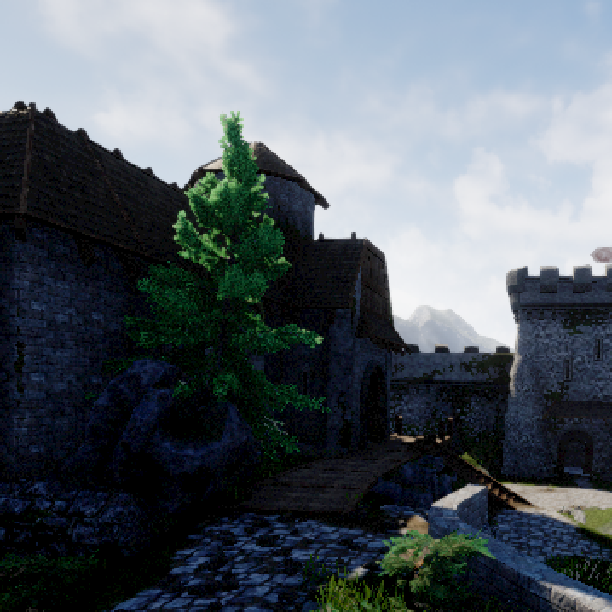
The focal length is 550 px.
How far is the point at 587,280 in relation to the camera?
134 ft

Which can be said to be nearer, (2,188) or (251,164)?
(2,188)

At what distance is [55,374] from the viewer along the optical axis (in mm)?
12936

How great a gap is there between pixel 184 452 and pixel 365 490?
17.3 feet

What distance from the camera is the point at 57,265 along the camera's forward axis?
13290 millimetres

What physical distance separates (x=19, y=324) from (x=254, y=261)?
198 inches

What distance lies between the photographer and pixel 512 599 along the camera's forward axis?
5.75m

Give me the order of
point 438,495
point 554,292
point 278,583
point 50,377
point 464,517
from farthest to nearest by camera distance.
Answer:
point 554,292 → point 438,495 → point 50,377 → point 464,517 → point 278,583

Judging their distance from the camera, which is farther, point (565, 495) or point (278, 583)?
point (565, 495)

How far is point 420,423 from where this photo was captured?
159 feet

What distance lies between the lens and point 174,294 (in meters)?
12.4

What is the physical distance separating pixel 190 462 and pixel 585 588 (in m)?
7.50

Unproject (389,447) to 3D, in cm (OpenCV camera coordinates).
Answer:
(375, 634, 2348)

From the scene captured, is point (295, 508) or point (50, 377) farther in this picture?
point (50, 377)

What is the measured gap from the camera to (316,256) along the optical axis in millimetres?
24359

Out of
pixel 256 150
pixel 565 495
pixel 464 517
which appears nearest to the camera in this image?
pixel 464 517

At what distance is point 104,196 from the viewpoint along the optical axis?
15315 mm

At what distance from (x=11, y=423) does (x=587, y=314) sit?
40.9 m

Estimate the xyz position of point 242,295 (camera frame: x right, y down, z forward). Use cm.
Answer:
(-137, -14, 1339)

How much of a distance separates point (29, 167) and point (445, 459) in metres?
18.1

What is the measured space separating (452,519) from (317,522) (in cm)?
327

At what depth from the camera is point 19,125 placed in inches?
580

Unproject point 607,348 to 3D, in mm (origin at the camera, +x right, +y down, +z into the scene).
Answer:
(24093, 3244, 40322)
